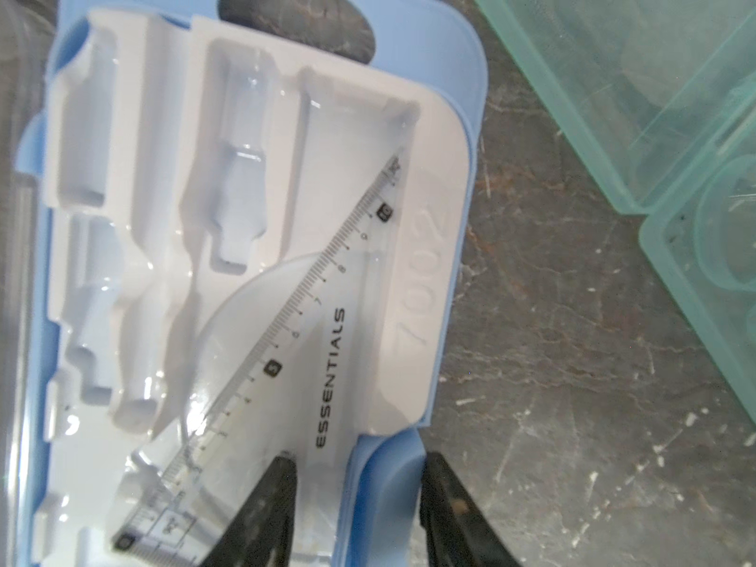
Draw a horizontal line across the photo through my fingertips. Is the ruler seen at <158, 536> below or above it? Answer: In the photo, the ruler seen at <158, 536> is below the fingertips.
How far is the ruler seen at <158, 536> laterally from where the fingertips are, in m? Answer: It comes to 0.055 m left.
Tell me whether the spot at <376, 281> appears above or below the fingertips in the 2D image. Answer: In the 2D image, the spot at <376, 281> is above the fingertips.
